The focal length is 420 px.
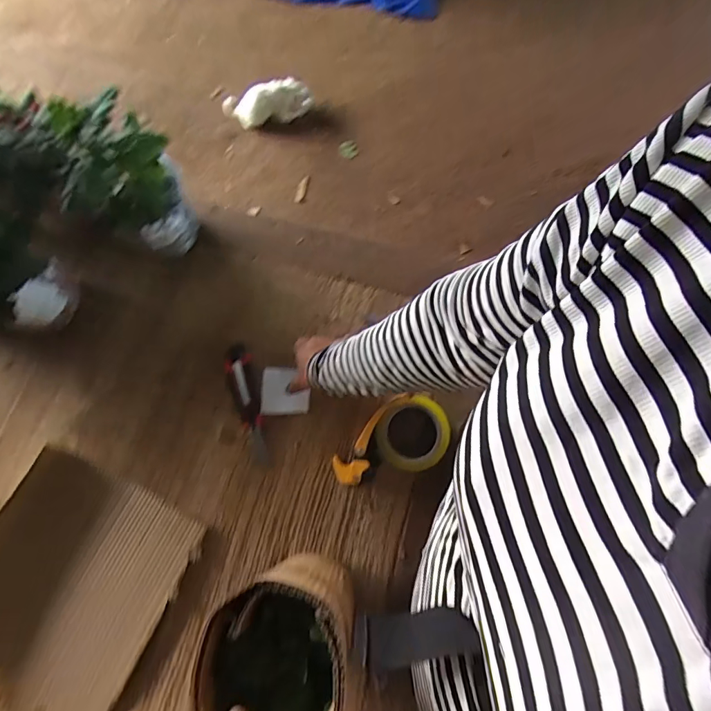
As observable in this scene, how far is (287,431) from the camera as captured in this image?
67.5cm

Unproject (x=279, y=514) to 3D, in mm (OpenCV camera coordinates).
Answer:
(-114, 239, 637)

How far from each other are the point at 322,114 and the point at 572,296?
6.091 feet

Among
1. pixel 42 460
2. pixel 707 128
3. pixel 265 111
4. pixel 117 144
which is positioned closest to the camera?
pixel 707 128

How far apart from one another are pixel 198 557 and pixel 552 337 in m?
0.595

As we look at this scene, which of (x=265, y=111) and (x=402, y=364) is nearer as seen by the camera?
(x=402, y=364)

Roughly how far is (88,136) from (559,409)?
573 mm

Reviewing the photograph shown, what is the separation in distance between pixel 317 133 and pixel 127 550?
1761 millimetres

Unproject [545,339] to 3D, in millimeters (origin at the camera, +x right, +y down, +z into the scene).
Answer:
(102, -9, 225)

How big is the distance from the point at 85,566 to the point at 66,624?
2.84 inches

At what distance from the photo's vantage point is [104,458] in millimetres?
662

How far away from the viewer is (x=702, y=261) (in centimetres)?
16.5

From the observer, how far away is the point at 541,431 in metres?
0.202

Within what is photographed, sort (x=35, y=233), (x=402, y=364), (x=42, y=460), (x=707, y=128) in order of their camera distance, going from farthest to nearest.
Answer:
1. (x=35, y=233)
2. (x=42, y=460)
3. (x=402, y=364)
4. (x=707, y=128)

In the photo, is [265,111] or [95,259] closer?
[95,259]

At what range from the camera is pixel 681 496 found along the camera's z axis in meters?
0.143

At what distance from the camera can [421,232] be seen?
1613mm

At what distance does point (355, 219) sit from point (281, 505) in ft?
3.659

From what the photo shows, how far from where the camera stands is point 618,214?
0.211m

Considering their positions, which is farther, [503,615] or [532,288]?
[532,288]

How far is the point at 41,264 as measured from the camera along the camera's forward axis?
1.978ft

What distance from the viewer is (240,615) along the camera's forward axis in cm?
31.3

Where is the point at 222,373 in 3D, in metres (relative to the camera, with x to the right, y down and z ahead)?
(-0.219, 0.028, 0.692)
